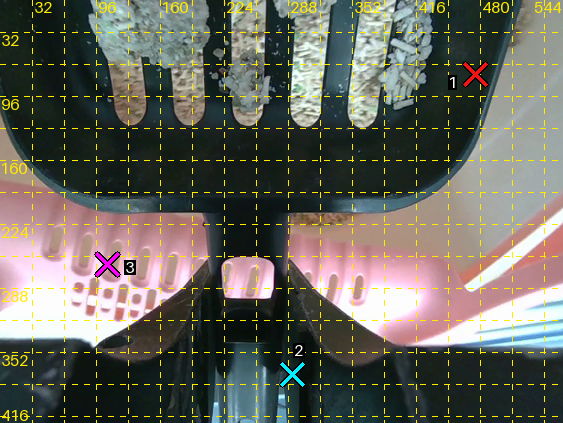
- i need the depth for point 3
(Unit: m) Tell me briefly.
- Around 0.158 meters.
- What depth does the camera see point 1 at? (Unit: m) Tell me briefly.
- That's 0.092 meters.
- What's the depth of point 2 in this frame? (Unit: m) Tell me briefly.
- Its depth is about 0.098 meters.
